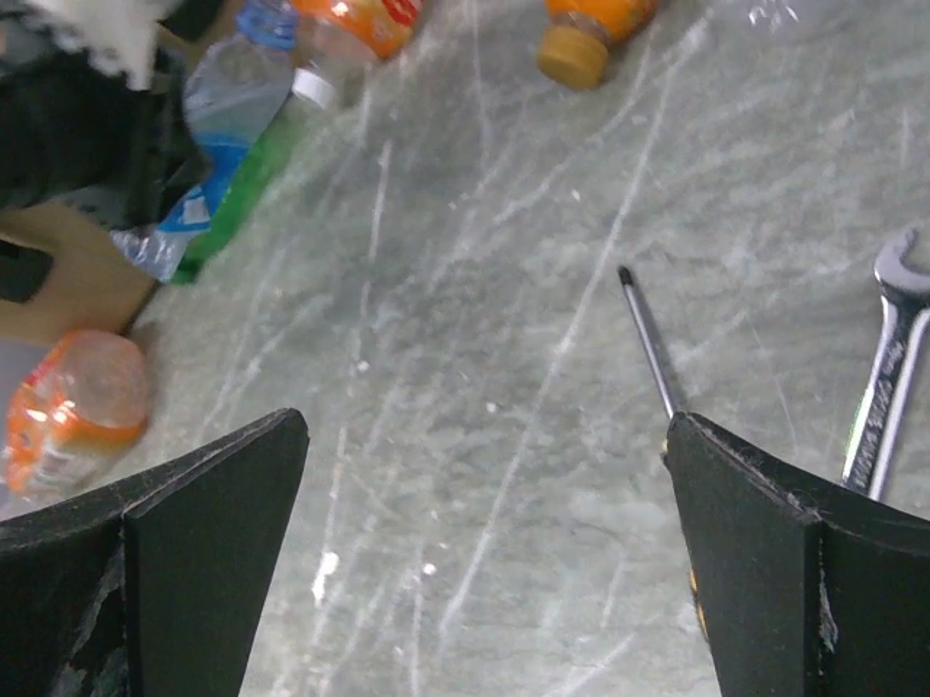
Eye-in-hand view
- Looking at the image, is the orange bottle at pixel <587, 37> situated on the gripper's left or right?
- Right
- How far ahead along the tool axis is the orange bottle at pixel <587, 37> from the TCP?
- 27.6 cm
